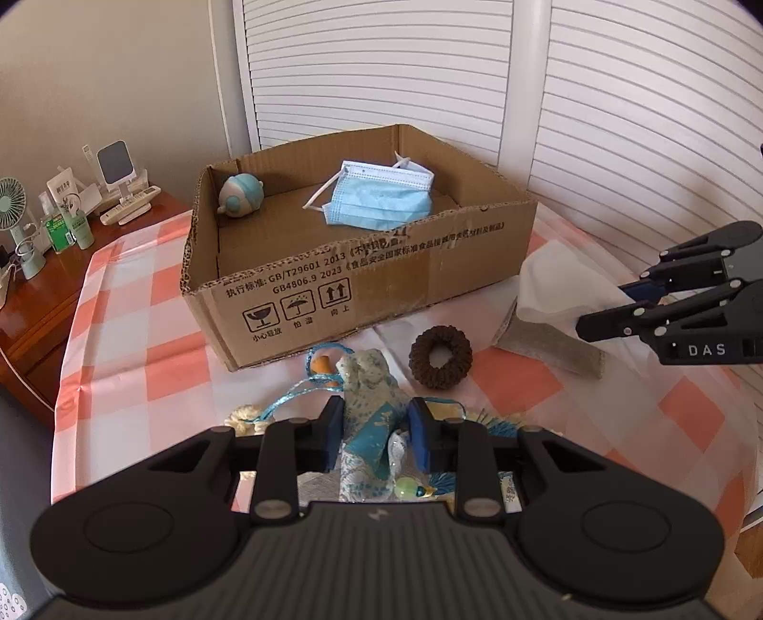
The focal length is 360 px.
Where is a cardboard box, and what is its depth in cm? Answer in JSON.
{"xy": [271, 283], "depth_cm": 19.7}
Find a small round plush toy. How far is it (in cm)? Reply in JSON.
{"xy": [242, 194], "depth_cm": 33.3}
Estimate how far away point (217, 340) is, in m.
0.207
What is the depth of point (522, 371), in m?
0.231
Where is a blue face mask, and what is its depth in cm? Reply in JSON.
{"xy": [372, 197], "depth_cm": 30.0}
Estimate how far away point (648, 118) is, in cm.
27.5
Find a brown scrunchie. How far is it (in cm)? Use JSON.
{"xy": [443, 377], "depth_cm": 22.0}
